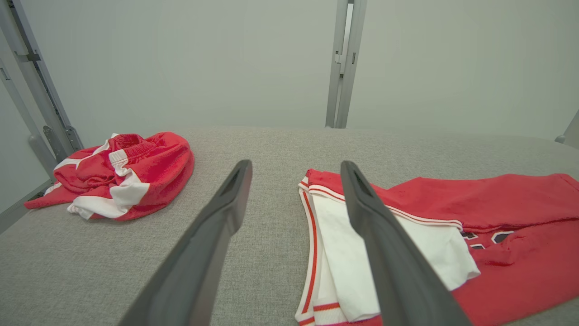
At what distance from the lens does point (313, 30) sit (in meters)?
0.683

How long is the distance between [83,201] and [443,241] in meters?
0.392

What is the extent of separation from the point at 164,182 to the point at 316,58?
628mm

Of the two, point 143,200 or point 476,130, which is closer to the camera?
point 143,200

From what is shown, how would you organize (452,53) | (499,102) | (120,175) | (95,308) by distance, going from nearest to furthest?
(95,308)
(120,175)
(452,53)
(499,102)

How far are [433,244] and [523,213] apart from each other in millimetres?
165

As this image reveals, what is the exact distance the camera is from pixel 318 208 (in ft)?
0.779

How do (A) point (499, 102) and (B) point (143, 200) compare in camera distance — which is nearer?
(B) point (143, 200)

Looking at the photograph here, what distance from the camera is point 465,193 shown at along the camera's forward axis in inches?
11.06

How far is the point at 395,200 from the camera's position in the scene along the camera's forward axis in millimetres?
261

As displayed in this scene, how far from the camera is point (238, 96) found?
2.577 feet

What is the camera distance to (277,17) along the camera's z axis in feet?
2.182

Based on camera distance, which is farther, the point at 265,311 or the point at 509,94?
the point at 509,94

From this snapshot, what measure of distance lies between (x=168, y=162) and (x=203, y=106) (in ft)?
1.832

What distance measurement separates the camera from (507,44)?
27.03 inches

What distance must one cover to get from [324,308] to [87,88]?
1.017 m

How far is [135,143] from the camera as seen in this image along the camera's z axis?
0.369 metres

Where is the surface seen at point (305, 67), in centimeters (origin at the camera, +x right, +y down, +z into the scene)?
(5.6, -29.6, 73.8)

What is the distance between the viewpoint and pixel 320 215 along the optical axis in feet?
0.765

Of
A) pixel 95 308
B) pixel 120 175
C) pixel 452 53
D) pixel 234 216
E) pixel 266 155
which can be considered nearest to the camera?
pixel 234 216

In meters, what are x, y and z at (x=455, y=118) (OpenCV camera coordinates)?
(0.630, -0.140, 0.818)

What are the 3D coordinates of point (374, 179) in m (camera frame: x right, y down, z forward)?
(0.126, 0.035, 0.326)

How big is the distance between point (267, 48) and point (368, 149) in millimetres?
497
